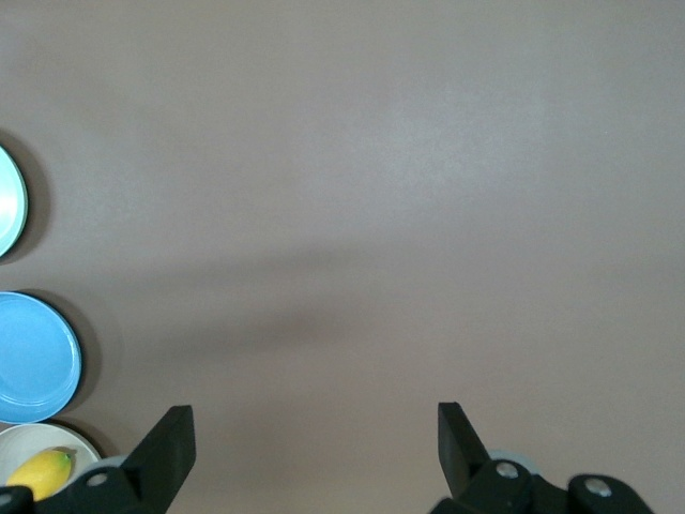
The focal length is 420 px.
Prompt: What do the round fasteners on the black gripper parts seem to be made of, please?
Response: Shiny metal

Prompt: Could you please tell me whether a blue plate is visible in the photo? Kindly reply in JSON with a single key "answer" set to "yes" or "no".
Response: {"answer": "yes"}

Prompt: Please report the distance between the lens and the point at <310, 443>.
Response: around 0.612 m

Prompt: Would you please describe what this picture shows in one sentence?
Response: Two black gripper fingers reach in from the bottom over a plain greyish surface, with a light teal round dish, a blue plate and a white dish holding a yellow, lemon-like fruit along the left edge.

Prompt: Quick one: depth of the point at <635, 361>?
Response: around 0.571 m

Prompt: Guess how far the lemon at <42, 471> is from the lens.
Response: around 0.576 m

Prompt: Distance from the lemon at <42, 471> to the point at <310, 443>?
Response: around 0.376 m

